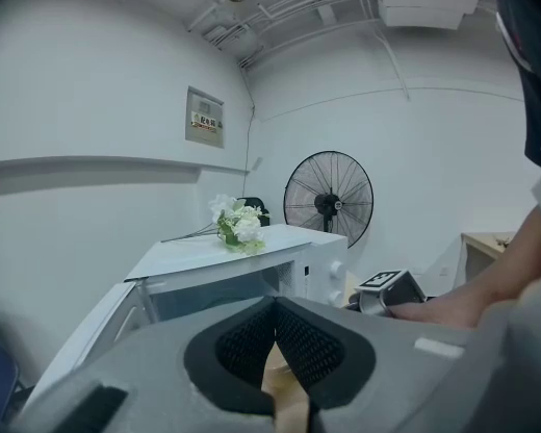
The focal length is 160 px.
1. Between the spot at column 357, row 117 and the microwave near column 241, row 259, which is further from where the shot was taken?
The spot at column 357, row 117.
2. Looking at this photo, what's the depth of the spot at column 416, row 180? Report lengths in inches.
45.0 inches.
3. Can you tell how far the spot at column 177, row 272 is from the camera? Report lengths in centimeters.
22.4 centimeters.
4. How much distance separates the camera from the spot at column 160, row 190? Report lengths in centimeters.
117.9 centimeters.
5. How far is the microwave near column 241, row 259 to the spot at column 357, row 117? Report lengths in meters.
1.801 meters.
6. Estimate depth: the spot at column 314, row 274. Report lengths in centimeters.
35.2 centimeters.
